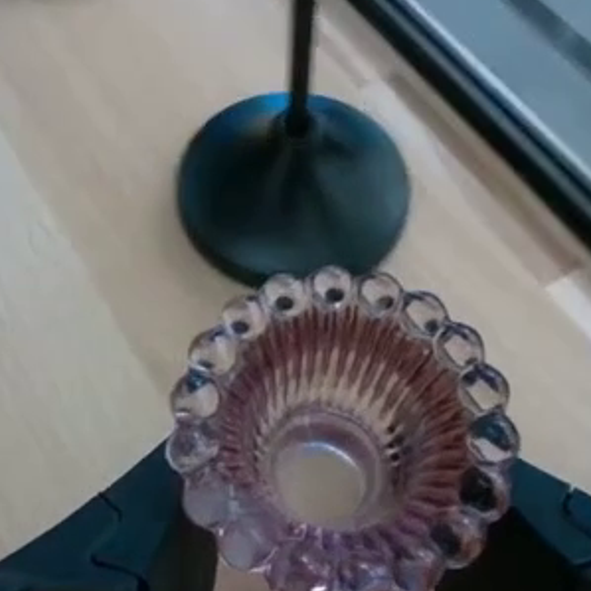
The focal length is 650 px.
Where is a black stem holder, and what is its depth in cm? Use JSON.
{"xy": [293, 182], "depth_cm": 17.1}
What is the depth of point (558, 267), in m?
0.353
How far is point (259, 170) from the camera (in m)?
0.175
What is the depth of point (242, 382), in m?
0.076
